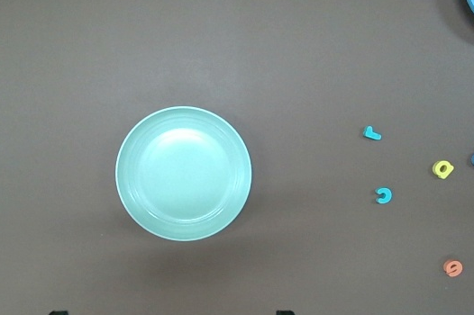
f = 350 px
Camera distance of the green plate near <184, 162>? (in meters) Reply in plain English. The camera is separated from the green plate near <184, 162> by 0.522 m.
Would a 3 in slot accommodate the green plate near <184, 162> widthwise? No.
